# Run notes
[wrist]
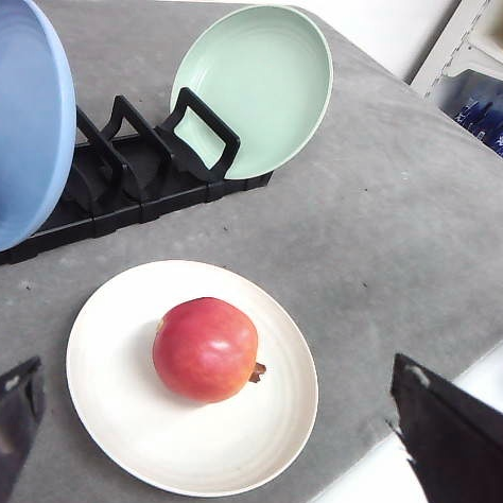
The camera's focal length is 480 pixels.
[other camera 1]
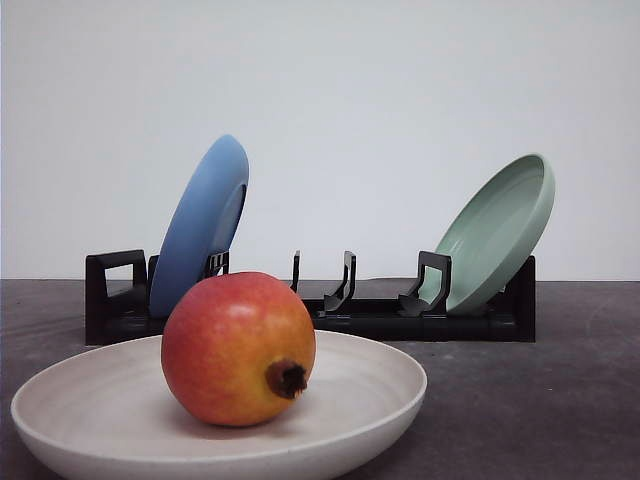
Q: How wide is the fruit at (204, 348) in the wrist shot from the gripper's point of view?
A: Around 83 millimeters across.
